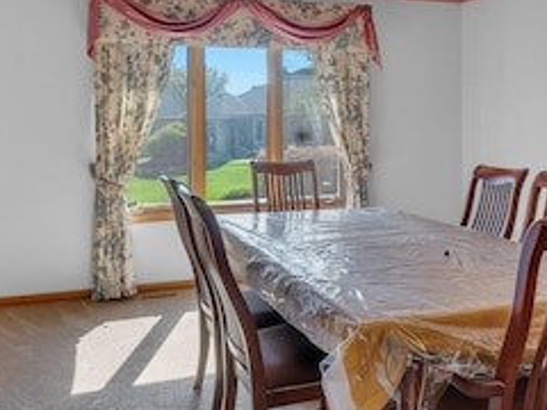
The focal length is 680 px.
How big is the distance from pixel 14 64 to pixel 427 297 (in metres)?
3.78

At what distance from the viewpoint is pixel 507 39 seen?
5.30 m

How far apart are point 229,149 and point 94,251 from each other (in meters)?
1.24

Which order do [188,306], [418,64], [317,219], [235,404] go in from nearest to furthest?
[235,404]
[317,219]
[188,306]
[418,64]

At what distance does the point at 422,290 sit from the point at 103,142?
331 cm

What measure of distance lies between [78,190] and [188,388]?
2.14 m

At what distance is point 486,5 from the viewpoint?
18.1 ft

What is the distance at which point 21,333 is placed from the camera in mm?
4362

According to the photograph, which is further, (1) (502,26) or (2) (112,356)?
(1) (502,26)

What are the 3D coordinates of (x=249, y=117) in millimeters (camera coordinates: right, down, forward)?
(-179, -718, 5463)

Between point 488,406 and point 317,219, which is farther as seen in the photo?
point 317,219

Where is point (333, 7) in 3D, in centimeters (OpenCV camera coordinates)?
(49, -160, 535)

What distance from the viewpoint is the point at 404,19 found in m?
5.70

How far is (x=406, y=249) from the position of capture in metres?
2.77

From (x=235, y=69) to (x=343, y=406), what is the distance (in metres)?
3.84

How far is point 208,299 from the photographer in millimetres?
2976

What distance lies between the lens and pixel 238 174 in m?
5.47

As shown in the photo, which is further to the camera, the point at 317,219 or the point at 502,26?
the point at 502,26

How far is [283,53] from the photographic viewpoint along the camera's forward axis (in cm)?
548

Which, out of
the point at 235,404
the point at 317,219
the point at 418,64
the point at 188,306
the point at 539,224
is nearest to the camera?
the point at 539,224

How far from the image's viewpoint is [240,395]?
11.0ft

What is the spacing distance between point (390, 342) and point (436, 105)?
435cm

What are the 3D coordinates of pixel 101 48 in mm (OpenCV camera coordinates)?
(-1208, -1123, 4870)
